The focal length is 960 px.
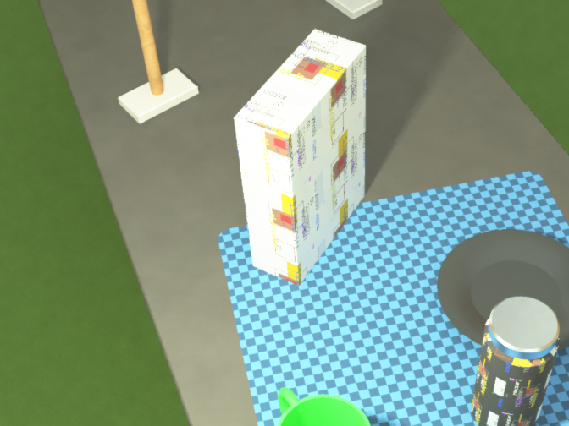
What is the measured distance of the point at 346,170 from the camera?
105.4cm

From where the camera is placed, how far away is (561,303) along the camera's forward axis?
101.4 cm

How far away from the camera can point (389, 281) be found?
1052mm

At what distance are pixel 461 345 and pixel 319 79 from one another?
0.312 m

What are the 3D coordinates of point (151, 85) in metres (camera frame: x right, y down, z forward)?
(-0.173, -0.167, 1.252)

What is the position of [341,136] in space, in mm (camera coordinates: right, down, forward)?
(60, -81, 1004)

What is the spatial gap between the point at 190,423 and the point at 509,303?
1.111 ft

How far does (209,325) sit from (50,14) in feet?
2.076

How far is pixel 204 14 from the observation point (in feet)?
4.598

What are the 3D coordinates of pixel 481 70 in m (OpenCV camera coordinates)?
(0.265, -0.192, 1.284)

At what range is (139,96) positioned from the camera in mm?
1263

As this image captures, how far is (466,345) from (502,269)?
0.356 feet

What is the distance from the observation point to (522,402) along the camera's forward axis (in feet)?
2.818

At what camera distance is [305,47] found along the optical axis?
0.974 meters

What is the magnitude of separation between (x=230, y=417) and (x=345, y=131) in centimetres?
31.9

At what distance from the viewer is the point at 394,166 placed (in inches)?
46.14

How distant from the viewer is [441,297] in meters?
1.015

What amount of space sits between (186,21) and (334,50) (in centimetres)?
48.0
